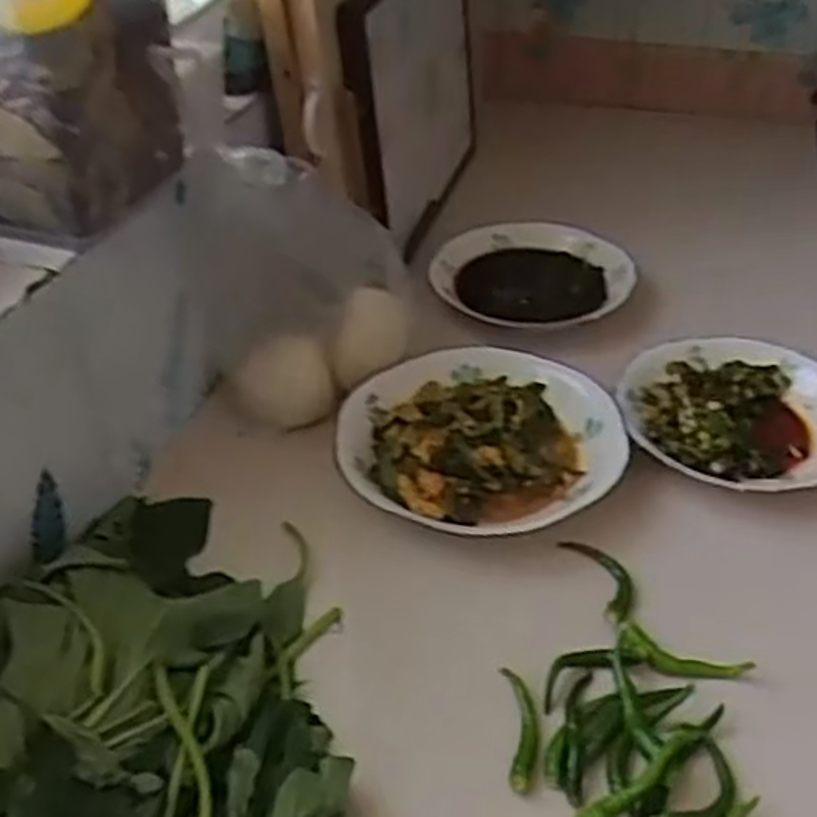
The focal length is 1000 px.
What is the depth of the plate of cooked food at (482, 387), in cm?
77.0
